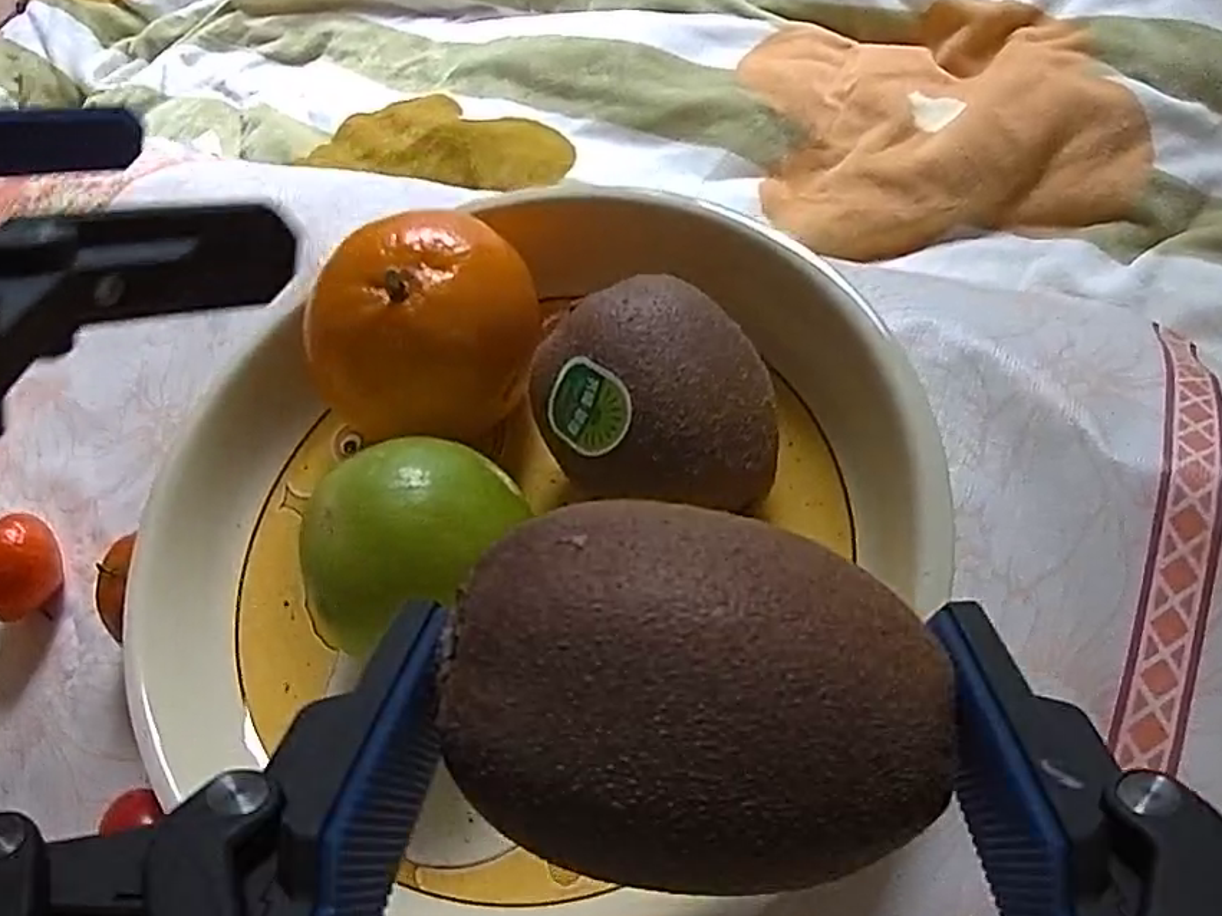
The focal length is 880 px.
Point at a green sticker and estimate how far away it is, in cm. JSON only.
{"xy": [585, 401], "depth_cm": 18.3}
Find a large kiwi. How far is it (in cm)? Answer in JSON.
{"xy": [672, 699], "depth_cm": 8.6}
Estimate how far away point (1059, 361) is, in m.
0.219
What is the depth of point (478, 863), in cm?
16.9
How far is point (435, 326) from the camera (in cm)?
19.6
